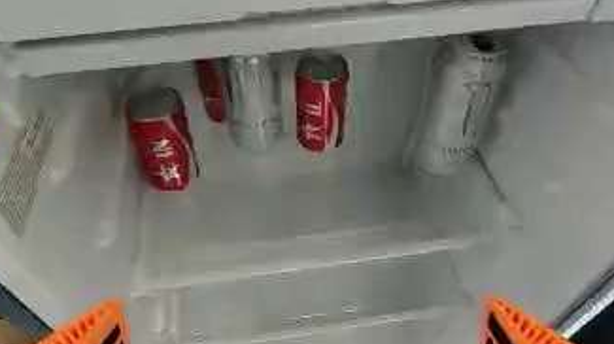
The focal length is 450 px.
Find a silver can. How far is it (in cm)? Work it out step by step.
Location: (467, 70)
Edges: (426, 96), (492, 113)
Span in the image = √((492 − 426)² + (113 − 96)²) = 68 px
Real span ≈ 6.5 cm
Distance = focal length × real span / span in the image = 450 × 6.5 / 68 = 43.0 cm
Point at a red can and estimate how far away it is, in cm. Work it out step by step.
Location: (322, 74)
Edges: (297, 102), (346, 102)
Span in the image = 346 − 297 = 49 px
Real span ≈ 5.3 cm
Distance = focal length × real span / span in the image = 450 × 5.3 / 49 = 48.7 cm
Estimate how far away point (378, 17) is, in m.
0.259
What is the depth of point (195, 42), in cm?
25.5
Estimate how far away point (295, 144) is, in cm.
66.4
